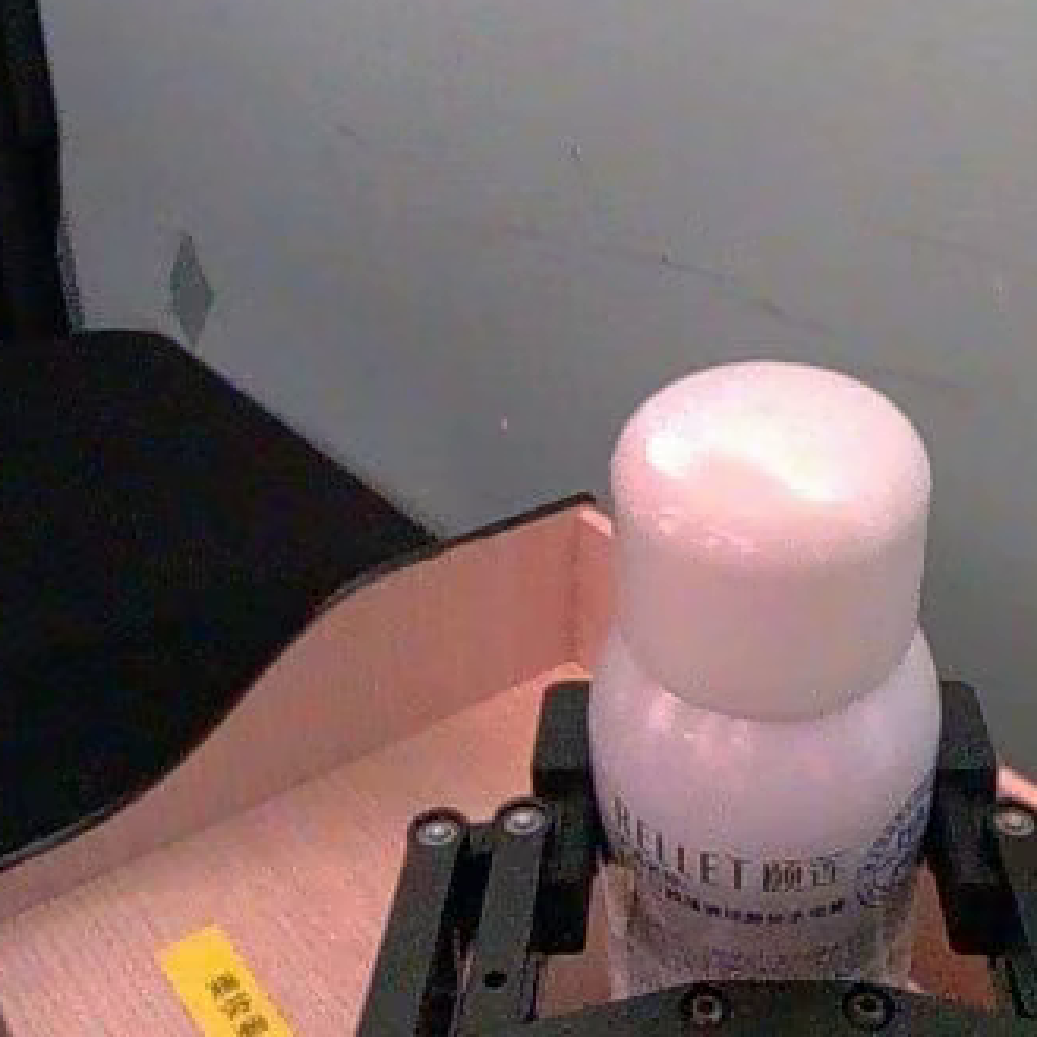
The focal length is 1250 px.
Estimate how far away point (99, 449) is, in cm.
67.9
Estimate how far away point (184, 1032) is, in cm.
25.9
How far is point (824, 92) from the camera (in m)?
0.383
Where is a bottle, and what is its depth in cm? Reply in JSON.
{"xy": [761, 685], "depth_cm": 12.2}
